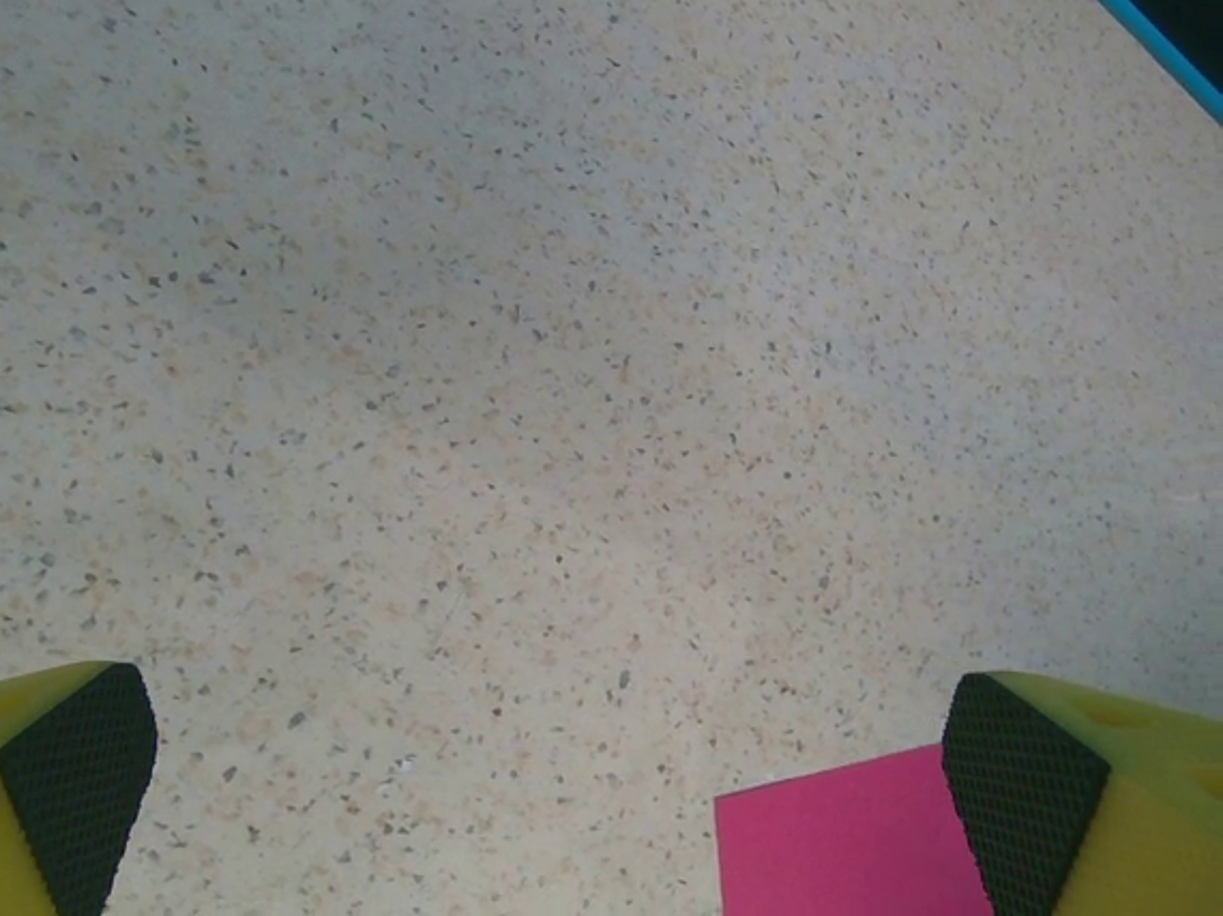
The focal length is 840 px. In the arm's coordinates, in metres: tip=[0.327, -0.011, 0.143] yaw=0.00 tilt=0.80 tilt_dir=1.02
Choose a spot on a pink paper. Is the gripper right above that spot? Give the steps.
Pink paper: at (863, 839)
Going straight down, the gripper lands at: (300, 623)
Error right in the image ≈ 0.189 m
Error up in the image ≈ -0.077 m
Image right, in the arm's axes = (cos(yaw), sin(yaw)) = (cos(0.00), sin(0.00)) = (1.000, 0.000)
Image up, in the arm's axes = (-sin(yaw), cos(yaw)) = (0.000, 1.000)
Move = error right × image right + error up × image up = 0.189 × (1.000, 0.000) + (-0.077) × (0.000, 1.000) = (0.189, -0.077) m
Goal = tip + move = (0.327, -0.011) + (0.189, -0.077) = (0.516, -0.088) m
Distance to move = √(0.189² + (-0.077)²) = 0.204 m
Lined up (within 0.02 m)? 0.204 ≥ 0.02, so no
